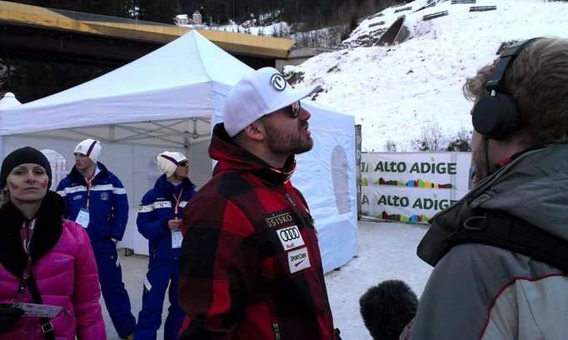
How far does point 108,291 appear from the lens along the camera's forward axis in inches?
168

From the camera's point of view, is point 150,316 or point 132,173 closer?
point 150,316

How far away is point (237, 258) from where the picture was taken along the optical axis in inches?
49.8

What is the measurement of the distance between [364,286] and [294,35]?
190 feet

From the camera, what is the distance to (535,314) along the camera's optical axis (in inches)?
30.2

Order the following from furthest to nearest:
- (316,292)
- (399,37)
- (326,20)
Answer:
(326,20) → (399,37) → (316,292)

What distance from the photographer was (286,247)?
1362 millimetres

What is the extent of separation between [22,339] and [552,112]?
2.42 metres

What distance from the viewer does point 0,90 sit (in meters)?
23.3

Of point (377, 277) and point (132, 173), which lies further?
point (132, 173)

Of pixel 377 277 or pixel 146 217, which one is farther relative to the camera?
pixel 377 277

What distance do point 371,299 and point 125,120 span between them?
3752 mm

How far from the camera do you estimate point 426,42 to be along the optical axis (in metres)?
29.9

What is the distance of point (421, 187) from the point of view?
1162cm

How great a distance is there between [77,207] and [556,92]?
453 centimetres

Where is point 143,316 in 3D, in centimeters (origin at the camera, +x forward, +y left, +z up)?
(383, 138, -144)

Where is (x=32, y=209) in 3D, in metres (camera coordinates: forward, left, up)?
(2.17, 1.40, -0.22)

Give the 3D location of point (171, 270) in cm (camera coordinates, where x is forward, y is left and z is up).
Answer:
(397, 115, -102)

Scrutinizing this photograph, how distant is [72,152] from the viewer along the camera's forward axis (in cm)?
695

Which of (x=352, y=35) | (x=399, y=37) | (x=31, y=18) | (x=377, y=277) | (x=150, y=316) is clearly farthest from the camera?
(x=352, y=35)

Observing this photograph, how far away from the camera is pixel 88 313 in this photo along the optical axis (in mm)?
2258

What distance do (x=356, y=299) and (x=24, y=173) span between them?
4.42 metres

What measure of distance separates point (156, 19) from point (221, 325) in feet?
111
